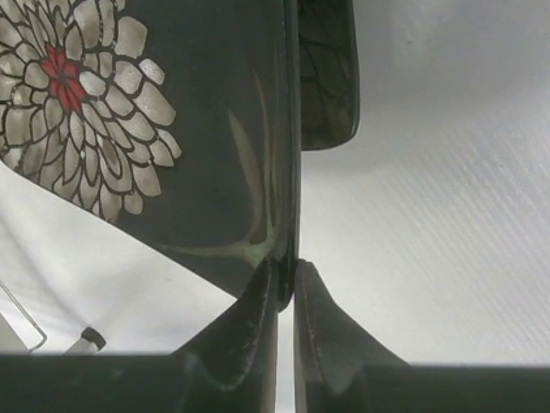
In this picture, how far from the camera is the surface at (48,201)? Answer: 13.7 inches
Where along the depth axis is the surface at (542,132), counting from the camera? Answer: 5.9 inches
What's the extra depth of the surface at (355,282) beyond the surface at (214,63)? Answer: 3.1 inches
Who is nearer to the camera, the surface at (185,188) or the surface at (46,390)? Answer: the surface at (46,390)
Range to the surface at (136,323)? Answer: 15.6 inches
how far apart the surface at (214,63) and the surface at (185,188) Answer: 2.0 inches
